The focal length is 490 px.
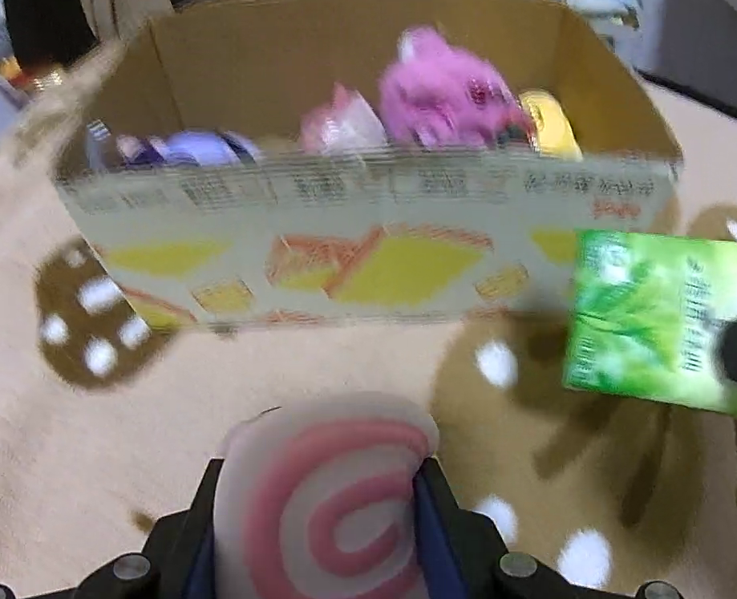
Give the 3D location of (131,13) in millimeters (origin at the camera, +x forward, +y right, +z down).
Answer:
(903, -520, -675)

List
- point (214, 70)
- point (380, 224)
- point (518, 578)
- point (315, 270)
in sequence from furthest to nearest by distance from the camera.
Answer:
point (214, 70) > point (315, 270) > point (380, 224) > point (518, 578)

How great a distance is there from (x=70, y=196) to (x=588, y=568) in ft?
0.830

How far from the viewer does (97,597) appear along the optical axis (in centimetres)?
5.8

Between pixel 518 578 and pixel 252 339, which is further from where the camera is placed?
pixel 252 339

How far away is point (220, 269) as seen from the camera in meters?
0.197

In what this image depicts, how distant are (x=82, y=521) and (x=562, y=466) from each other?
0.720 ft

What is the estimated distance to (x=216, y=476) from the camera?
0.322ft

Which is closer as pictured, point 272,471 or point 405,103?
point 272,471

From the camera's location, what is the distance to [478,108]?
0.506ft

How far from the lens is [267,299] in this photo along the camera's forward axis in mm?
220

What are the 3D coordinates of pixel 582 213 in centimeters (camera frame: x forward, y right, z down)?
(17.8, 8.3, -3.4)

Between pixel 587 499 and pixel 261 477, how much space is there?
16.6 centimetres

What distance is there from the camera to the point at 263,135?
305mm

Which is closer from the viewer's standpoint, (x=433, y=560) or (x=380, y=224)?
(x=433, y=560)

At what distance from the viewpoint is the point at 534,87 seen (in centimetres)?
27.8

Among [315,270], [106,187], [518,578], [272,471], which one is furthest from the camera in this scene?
[315,270]

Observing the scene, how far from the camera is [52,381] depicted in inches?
8.56

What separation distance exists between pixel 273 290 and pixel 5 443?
16.3 cm

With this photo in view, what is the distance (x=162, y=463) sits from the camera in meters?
0.199

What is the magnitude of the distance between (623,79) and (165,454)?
0.281 m

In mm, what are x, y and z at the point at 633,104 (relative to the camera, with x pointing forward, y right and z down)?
(199, 127, -94)
